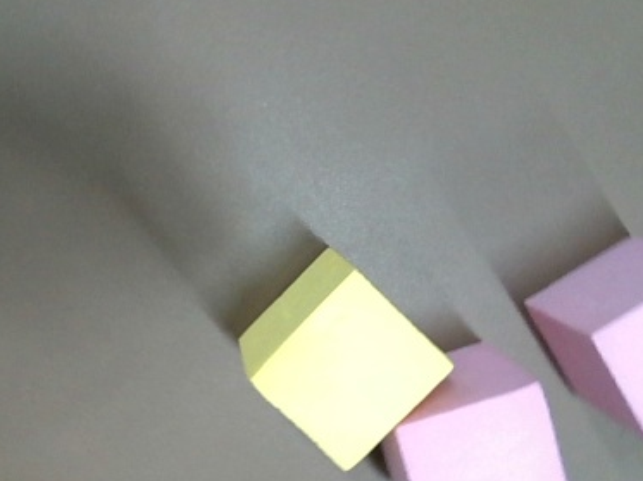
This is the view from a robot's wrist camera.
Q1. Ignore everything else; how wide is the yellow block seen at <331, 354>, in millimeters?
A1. approx. 74 millimeters

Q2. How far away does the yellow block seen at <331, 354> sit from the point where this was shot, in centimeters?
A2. approx. 27.2 centimeters

